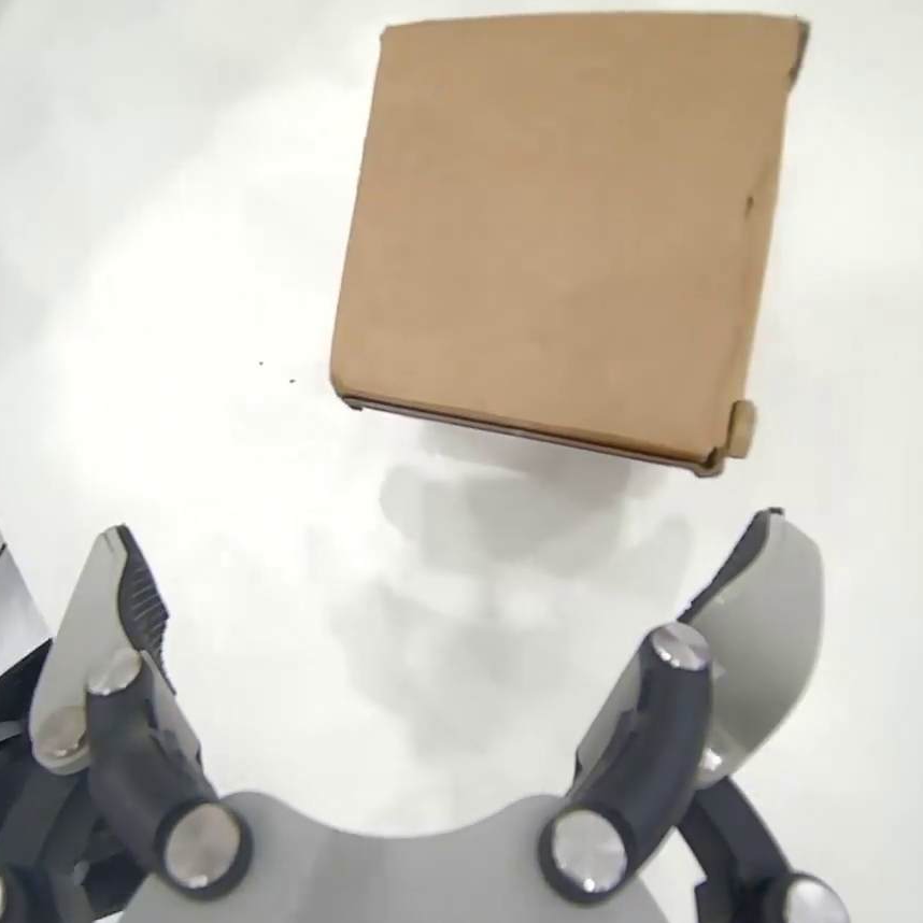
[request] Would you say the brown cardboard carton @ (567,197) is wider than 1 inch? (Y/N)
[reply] Y
